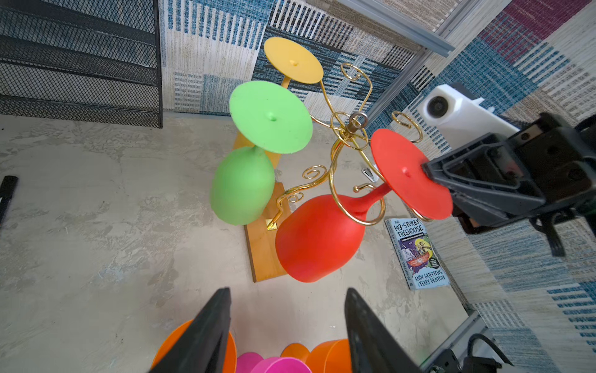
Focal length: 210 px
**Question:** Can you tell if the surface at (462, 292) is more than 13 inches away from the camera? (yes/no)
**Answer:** Yes

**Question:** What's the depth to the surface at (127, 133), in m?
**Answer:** About 0.485 meters

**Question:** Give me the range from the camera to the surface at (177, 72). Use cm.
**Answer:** About 51.8 centimeters

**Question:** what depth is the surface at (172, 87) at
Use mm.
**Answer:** About 541 millimeters

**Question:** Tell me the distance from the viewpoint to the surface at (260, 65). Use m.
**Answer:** About 0.580 meters

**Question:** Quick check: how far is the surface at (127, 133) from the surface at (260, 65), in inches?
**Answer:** About 14.6 inches

